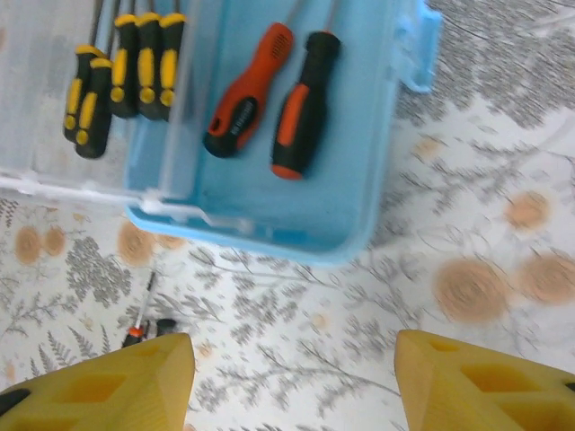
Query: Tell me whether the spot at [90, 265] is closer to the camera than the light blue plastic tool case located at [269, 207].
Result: No.
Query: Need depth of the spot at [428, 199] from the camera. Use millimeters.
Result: 217 mm.
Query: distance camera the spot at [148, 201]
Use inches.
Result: 7.0 in.
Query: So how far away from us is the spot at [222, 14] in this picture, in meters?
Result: 0.281 m.
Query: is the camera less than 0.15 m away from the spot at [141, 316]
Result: No.
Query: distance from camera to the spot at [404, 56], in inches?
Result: 6.7 in.
